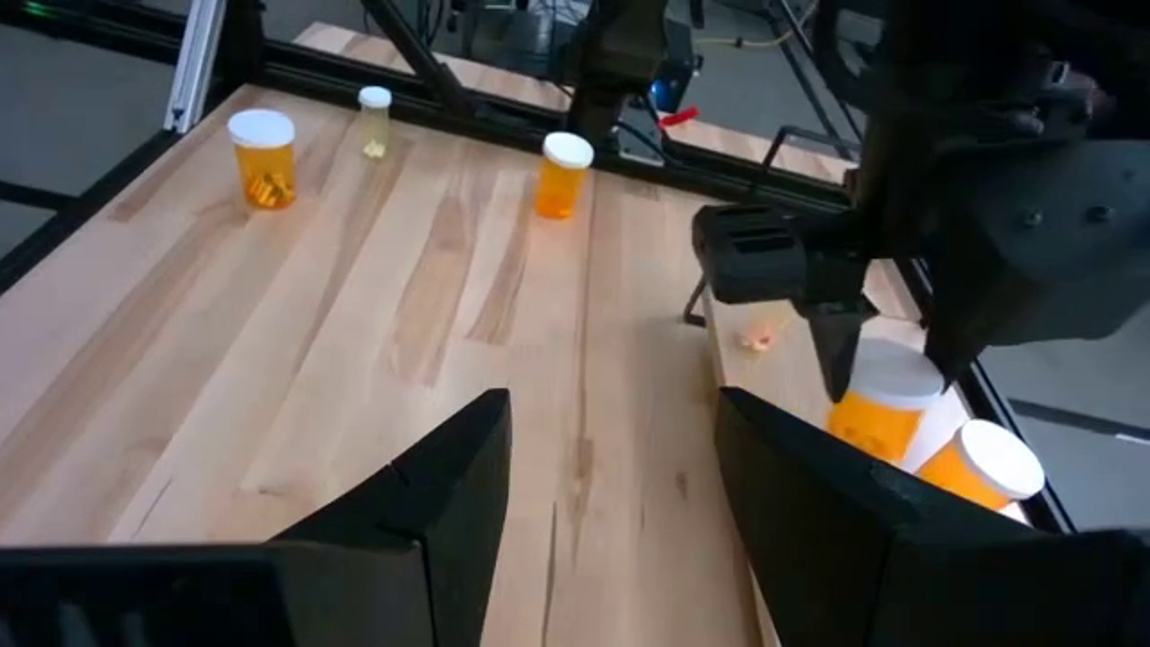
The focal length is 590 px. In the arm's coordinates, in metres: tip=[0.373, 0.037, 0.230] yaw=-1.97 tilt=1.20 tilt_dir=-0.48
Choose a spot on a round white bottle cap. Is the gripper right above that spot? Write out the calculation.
Round white bottle cap: at (999, 459)
Where the gripper would land: below the image
Offset right in the image ≈ 0.250 m
Offset up in the image ≈ 0.110 m
Image right, in the arm's axes = (cos(yaw), sin(yaw)) = (cos(-1.97), sin(-1.97)) = (-0.389, -0.921)
Image up, in the arm's axes = (-sin(yaw), cos(yaw)) = (0.921, -0.389)
Move = offset right × image right + offset up × image up = 0.250 × (-0.389, -0.921) + 0.110 × (0.921, -0.389) = (0.004, -0.273) m
Target = tip + move = (0.373, 0.037) + (0.004, -0.273) = (0.377, -0.236) m
Length of the move = √(0.004² + (-0.273)²) = 0.273 m
Lined up (within 0.02 m)? 0.273 ≥ 0.02, so no
